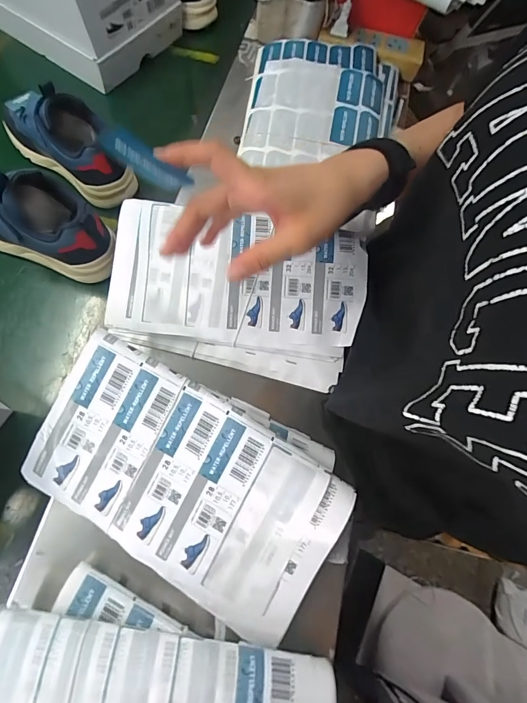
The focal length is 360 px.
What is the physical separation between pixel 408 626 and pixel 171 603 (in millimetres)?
745

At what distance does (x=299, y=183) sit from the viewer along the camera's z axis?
242mm

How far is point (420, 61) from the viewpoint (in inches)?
19.44

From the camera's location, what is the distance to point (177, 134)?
0.590 meters

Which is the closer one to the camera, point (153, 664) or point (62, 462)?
point (153, 664)

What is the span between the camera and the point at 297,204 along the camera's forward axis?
23.9cm

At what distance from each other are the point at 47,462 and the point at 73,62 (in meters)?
0.556

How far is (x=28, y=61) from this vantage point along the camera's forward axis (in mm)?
503

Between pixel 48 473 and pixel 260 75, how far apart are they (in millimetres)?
554

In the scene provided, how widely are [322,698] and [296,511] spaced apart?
0.111 m

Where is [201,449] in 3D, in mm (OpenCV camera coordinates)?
(-56, 81, 313)

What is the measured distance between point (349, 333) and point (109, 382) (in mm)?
234

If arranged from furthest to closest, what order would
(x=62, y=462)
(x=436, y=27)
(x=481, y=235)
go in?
(x=436, y=27)
(x=62, y=462)
(x=481, y=235)

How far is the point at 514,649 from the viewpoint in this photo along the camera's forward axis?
91.1 centimetres

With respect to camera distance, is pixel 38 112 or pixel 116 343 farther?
pixel 38 112

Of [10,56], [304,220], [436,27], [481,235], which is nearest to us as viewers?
[481,235]

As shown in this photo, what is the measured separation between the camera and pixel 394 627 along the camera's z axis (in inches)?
33.97

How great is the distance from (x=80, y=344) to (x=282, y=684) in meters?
0.335

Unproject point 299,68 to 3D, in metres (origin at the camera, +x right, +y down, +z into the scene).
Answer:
(0.049, -0.395, 0.458)

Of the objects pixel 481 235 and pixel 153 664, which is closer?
pixel 481 235

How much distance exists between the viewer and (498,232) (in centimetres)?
17.4

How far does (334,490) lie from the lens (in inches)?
12.46

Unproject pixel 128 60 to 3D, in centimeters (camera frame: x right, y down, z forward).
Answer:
(-20.7, -44.6, 47.3)
